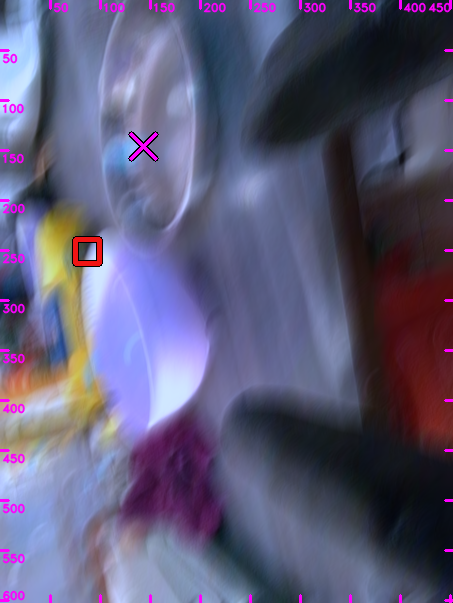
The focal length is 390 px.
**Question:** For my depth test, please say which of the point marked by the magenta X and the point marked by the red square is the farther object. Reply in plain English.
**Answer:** the point marked by the red square

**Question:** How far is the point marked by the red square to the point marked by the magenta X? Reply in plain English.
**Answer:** Just about 0.213m.

